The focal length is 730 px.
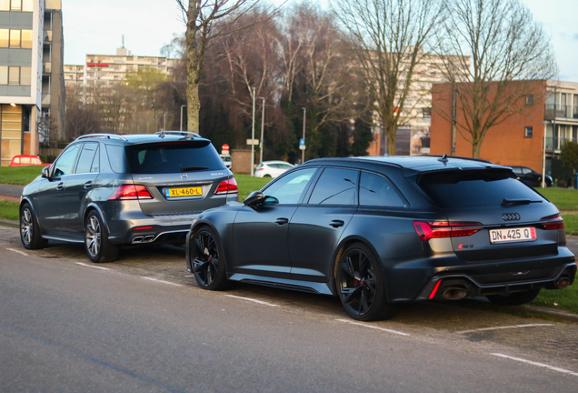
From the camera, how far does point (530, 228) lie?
6.29 m

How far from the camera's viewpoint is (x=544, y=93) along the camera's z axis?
45875 mm

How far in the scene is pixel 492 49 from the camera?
139ft

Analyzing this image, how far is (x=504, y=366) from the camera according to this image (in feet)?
16.7

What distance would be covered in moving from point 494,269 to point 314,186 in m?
2.00

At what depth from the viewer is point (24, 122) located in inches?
2554

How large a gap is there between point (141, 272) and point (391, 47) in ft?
105

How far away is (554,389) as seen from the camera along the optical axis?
4.54 m

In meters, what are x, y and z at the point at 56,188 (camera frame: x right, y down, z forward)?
(-3.66, -0.12, 11.47)

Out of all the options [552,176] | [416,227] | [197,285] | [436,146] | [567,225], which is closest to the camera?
[416,227]

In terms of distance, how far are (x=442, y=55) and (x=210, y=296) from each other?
3642 cm

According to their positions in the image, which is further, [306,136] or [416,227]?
[306,136]

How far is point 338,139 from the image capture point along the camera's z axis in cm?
7531

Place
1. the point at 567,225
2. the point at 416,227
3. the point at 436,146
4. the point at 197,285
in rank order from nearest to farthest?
the point at 416,227 → the point at 197,285 → the point at 567,225 → the point at 436,146

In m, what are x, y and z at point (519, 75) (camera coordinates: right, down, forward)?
(13.68, -7.15, 43.19)

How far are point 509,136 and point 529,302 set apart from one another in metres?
64.1

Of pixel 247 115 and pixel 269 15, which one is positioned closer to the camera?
pixel 269 15

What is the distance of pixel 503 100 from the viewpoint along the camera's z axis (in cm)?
4862

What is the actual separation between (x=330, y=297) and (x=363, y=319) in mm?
1508

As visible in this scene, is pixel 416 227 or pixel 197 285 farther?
pixel 197 285

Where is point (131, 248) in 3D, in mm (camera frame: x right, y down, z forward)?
(-2660, 881, 12266)

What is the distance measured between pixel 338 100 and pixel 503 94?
84.8 ft

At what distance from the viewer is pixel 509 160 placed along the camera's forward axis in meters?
68.9
